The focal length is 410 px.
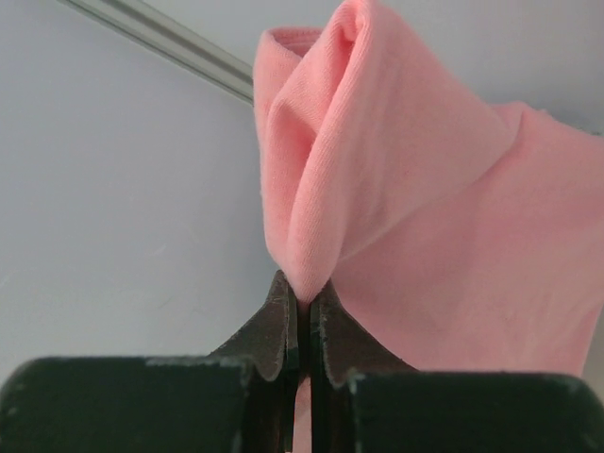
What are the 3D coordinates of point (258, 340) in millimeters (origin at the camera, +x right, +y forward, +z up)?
(-9, 83, -23)

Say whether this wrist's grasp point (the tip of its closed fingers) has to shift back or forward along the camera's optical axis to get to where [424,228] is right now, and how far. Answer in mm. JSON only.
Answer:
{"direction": "forward", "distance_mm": 30}

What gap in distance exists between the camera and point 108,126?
0.42 meters

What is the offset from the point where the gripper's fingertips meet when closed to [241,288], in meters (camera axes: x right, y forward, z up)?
(-0.081, 0.382, -0.062)

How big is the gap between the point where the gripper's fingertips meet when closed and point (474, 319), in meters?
0.10

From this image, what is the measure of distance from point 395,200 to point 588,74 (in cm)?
21.9

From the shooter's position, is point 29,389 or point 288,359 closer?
point 29,389

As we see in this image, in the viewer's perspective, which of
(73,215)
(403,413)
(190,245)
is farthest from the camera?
(190,245)

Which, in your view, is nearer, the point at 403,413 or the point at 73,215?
the point at 403,413

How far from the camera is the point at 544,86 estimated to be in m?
0.30

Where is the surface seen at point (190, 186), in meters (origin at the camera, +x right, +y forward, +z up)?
(-0.130, 0.478, 0.047)

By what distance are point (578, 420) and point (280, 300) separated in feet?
0.27

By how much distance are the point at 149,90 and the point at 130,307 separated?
240 mm

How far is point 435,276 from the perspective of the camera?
187 millimetres

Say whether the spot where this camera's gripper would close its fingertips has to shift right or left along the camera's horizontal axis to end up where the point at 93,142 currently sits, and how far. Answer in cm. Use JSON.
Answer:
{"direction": "left", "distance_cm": 21.4}

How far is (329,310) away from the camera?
0.10 m

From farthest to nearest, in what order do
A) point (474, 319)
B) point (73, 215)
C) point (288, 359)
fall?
point (73, 215) → point (474, 319) → point (288, 359)

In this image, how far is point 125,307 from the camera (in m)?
0.46

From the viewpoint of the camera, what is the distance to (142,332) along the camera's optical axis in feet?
1.55

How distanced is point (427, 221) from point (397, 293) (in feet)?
0.11

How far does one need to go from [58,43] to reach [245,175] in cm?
23.1

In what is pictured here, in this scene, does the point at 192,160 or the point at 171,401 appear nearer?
the point at 171,401

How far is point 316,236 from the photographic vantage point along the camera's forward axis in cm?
10.9

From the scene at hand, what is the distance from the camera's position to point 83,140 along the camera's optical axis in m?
0.41

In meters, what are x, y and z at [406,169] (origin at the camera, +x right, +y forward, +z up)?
(0.037, 0.142, 0.020)

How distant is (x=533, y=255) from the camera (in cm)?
20.6

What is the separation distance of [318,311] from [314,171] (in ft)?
0.12
